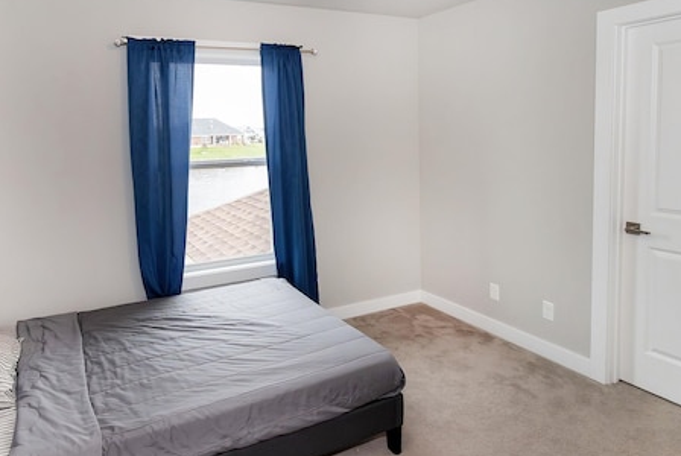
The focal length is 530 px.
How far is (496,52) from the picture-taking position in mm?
3799

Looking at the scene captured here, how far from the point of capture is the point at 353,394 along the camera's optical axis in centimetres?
234

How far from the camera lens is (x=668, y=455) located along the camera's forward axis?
253cm

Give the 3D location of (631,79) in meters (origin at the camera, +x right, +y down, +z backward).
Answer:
(1.57, -0.80, -3.07)

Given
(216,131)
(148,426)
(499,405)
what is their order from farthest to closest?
1. (216,131)
2. (499,405)
3. (148,426)

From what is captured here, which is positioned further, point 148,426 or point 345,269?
point 345,269

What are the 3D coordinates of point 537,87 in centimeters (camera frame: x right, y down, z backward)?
(124, -89, -354)

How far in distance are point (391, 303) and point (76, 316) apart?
2562 mm

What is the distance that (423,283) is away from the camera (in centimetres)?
478

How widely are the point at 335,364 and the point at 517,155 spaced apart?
2.10 m

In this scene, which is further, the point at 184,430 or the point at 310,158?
the point at 310,158

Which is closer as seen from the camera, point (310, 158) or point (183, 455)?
point (183, 455)

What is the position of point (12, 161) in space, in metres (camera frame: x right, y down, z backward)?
(-1.96, -0.40, -3.04)

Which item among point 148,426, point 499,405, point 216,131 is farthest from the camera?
point 216,131

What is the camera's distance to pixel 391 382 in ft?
8.04

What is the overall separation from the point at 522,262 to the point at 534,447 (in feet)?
4.81

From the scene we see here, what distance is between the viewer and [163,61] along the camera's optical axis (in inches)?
131

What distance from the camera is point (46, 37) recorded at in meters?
3.07

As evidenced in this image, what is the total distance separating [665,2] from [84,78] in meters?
3.21

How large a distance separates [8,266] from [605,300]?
141 inches

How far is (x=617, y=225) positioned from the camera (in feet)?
10.4

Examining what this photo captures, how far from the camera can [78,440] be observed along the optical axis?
1.80m

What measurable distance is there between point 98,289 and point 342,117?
222 cm
